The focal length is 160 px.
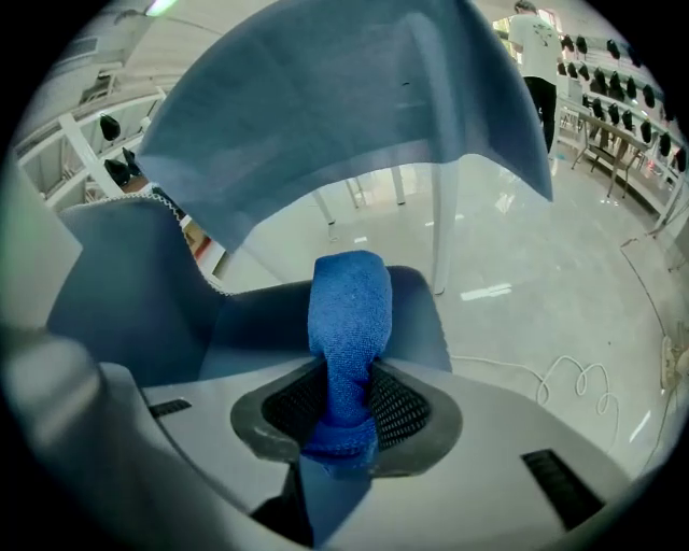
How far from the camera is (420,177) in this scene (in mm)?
1129

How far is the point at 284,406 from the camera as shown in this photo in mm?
60

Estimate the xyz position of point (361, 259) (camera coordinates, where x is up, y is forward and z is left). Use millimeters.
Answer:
(12, 122, -11)

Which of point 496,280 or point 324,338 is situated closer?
point 324,338

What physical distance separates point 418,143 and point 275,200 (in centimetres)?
26.7

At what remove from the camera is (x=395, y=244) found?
2.625 ft

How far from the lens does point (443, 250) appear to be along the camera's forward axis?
38.6cm

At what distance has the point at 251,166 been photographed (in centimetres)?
21.7

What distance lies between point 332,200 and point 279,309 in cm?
129.3

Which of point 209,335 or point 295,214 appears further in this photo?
point 295,214

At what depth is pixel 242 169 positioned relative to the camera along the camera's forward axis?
21.9cm

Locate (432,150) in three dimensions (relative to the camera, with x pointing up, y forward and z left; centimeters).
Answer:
(20.4, 20.6, -13.8)

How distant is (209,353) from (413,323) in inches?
13.07

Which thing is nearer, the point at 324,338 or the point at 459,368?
the point at 324,338

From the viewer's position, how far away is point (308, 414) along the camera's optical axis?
0.259ft

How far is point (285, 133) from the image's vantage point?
184mm

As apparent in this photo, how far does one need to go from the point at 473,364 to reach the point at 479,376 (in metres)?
0.04
